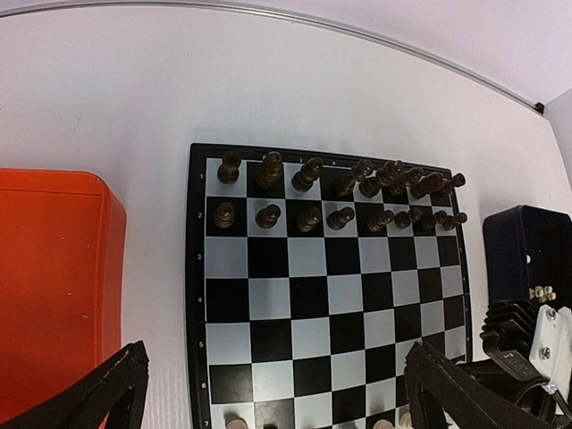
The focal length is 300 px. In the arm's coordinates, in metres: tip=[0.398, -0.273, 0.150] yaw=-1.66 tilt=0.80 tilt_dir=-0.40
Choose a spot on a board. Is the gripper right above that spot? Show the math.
Board: at (305, 322)
Spot straight below the gripper: (225, 331)
Offset right in the picture ≈ 0.062 m
Offset up in the picture ≈ 0.007 m
Picture right, in the arm's axes = (cos(yaw), sin(yaw)) = (cos(-1.66), sin(-1.66)) = (-0.089, -0.996)
Picture up, in the arm's axes = (-sin(yaw), cos(yaw)) = (0.996, -0.089)
Move = offset right × picture right + offset up × picture up = 0.062 × (-0.089, -0.996) + 0.007 × (0.996, -0.089) = (0.001, -0.062) m
Target = tip + move = (0.398, -0.273) + (0.001, -0.062) = (0.399, -0.335) m
Length of the move = √(0.001² + (-0.062)²) = 0.062 m
Lined up (within 0.02 m)? 0.062 ≥ 0.02, so no
